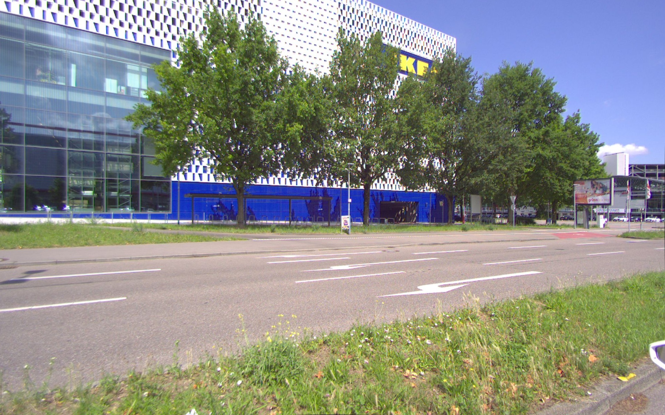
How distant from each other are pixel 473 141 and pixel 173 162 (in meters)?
26.6

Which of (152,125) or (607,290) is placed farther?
(152,125)

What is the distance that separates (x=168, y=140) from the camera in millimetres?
22035

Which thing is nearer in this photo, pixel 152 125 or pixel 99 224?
pixel 99 224

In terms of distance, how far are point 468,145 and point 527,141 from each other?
1188 centimetres

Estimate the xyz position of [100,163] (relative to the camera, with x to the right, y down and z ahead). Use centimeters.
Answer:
(-2069, -400, 3016)

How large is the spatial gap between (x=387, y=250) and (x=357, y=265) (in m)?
4.93

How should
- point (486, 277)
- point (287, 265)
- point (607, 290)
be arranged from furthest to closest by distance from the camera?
point (287, 265) → point (486, 277) → point (607, 290)

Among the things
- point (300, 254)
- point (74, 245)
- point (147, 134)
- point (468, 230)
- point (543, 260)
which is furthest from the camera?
point (468, 230)

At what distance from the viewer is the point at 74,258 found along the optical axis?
11107 mm

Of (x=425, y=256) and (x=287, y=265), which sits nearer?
(x=287, y=265)

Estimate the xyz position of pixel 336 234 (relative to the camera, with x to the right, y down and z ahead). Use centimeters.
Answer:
(10, 149, 2127)

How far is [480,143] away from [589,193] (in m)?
16.4

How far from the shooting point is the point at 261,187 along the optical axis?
3811cm

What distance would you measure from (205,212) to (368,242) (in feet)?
75.7

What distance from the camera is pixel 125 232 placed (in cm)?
1672

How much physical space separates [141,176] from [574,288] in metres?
34.6

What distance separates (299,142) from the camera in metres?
22.2

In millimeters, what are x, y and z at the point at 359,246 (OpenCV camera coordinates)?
(1158, 1680, 16229)

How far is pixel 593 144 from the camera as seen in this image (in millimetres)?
46479

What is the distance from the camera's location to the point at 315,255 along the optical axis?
41.1 feet

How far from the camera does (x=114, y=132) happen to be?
3046 cm

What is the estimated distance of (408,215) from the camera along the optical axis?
5956cm
